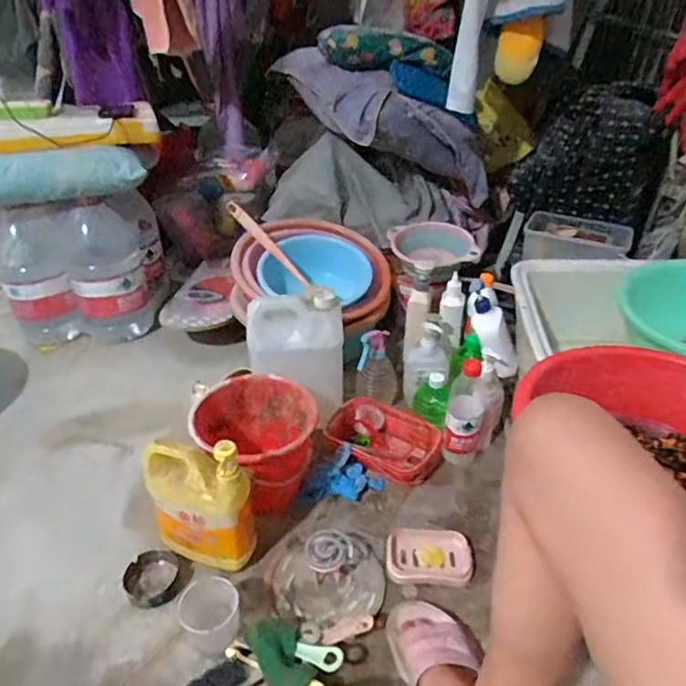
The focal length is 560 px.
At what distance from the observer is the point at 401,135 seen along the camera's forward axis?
1.256 m

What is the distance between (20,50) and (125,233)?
0.629 metres

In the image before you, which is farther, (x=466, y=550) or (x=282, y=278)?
(x=282, y=278)

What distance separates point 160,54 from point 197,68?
46.7cm

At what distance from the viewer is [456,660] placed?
68.9 cm

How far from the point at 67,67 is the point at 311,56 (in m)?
0.632

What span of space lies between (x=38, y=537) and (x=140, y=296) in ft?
1.904

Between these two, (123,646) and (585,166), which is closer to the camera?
(123,646)

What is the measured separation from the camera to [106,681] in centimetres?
72.0

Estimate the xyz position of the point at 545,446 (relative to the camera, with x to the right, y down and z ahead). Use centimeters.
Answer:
(16.5, 8.4, 45.1)

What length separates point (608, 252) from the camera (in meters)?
1.276

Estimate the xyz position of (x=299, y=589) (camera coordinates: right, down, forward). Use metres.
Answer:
(-0.065, 0.369, 0.831)

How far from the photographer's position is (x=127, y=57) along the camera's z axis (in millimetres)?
1456

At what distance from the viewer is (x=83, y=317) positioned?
1.345 metres

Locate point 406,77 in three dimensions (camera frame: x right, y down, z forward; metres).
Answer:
(0.154, -0.645, 1.350)

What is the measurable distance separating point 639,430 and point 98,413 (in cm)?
98.7

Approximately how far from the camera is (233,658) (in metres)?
0.716

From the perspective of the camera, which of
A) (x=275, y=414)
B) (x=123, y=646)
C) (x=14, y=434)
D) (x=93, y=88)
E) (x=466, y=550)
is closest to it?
(x=123, y=646)

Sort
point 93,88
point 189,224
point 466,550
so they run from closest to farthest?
point 466,550 → point 93,88 → point 189,224

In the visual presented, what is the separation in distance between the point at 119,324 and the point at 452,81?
0.963 meters

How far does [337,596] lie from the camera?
823 mm

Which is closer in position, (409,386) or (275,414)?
(275,414)

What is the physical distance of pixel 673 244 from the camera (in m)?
1.276
